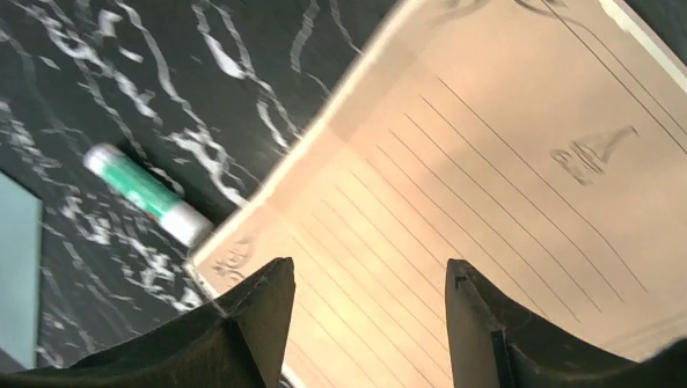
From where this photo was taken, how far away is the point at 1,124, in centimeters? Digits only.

37.1

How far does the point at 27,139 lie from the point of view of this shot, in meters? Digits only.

0.365

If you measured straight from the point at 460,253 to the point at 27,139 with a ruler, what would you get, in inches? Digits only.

12.1

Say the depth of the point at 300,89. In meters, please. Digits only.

0.250

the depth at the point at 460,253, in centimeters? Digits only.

23.9

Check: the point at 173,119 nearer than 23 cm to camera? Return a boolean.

false

